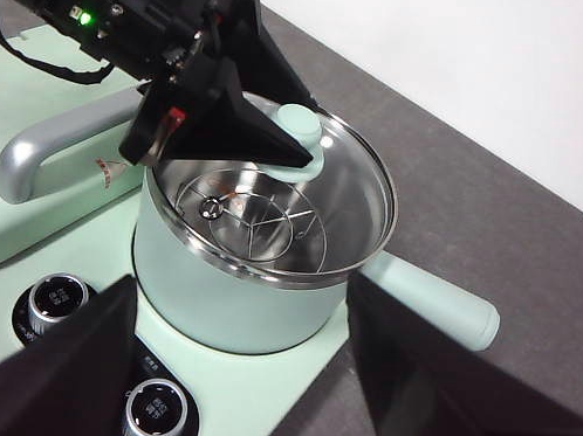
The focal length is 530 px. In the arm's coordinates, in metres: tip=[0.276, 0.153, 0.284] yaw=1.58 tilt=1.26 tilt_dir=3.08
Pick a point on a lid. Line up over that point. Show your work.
Lid: at (297, 235)
Where the gripper would land: below the picture
Offset right in the picture ≈ 0.076 m
Offset up in the picture ≈ 0.177 m
Picture right, in the arm's axes = (cos(yaw), sin(yaw)) = (cos(1.58), sin(1.58)) = (-0.009, 1.000)
Picture up, in the arm's axes = (-sin(yaw), cos(yaw)) = (-1.000, -0.009)
Move = offset right · picture right + offset up · picture up = 0.076 · (-0.009, 1.000) + 0.177 · (-1.000, -0.009) = (-0.178, 0.074) m
Goal = tip + move = (0.276, 0.153) + (-0.178, 0.074) = (0.098, 0.227) m
Length of the move = √((-0.178)² + 0.074²) = 0.193 m
Lined up before moving (within 0.02 m)? 0.193 ≥ 0.02, so no
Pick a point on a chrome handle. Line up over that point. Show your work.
Chrome handle: at (56, 133)
Where the gripper would land: below the picture
Offset right in the picture ≈ -0.090 m
Offset up in the picture ≈ 0.185 m
Picture right, in the arm's axes = (cos(yaw), sin(yaw)) = (cos(1.58), sin(1.58)) = (-0.009, 1.000)
Picture up, in the arm's axes = (-sin(yaw), cos(yaw)) = (-1.000, -0.009)
Move = offset right · picture right + offset up · picture up = -0.090 · (-0.009, 1.000) + 0.185 · (-1.000, -0.009) = (-0.184, -0.092) m
Goal = tip + move = (0.276, 0.153) + (-0.184, -0.092) = (0.092, 0.061) m
Length of the move = √((-0.184)² + (-0.092)²) = 0.206 m
Lined up before moving (within 0.02 m)? 0.206 ≥ 0.02, so no
